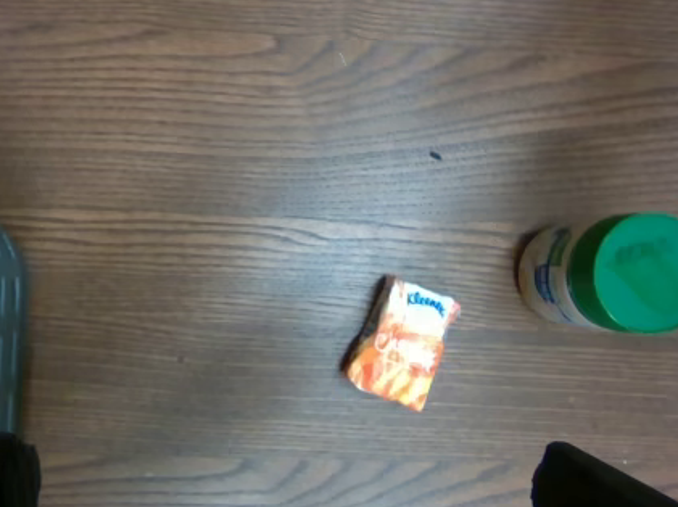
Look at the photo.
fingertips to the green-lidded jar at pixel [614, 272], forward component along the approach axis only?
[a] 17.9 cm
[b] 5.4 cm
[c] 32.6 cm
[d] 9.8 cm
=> a
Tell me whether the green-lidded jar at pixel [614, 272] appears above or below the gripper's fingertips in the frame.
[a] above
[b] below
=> a
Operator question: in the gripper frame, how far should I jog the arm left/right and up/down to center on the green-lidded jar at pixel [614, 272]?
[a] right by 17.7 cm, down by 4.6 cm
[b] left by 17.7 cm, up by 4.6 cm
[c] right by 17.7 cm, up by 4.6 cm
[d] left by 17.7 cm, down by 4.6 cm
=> a
